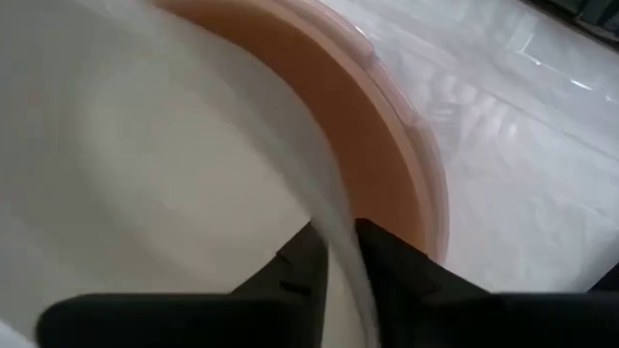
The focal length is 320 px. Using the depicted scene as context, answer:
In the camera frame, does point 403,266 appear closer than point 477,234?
Yes

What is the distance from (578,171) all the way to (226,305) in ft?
0.724

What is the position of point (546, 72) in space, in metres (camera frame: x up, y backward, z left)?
(0.054, -0.169, -0.127)

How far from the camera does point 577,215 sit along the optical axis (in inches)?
7.41

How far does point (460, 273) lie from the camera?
0.680 ft

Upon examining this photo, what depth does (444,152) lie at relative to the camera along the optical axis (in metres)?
0.187

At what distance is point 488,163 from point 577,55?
6.9cm

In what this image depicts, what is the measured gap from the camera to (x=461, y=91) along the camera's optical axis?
0.579 ft

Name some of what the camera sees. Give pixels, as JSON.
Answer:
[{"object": "salmon-pink bowl", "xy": [389, 164]}]

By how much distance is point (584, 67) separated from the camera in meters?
0.166

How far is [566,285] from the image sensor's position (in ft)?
0.658

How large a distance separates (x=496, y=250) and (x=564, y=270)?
4.4 cm

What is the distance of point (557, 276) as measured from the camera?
0.655 feet

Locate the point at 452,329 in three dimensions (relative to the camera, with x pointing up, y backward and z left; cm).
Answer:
(-2.2, -4.5, -2.1)

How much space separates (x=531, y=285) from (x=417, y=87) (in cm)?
14.9

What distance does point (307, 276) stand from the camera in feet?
0.211

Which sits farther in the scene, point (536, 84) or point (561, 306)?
point (536, 84)

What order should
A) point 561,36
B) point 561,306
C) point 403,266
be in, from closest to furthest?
point 561,306, point 403,266, point 561,36
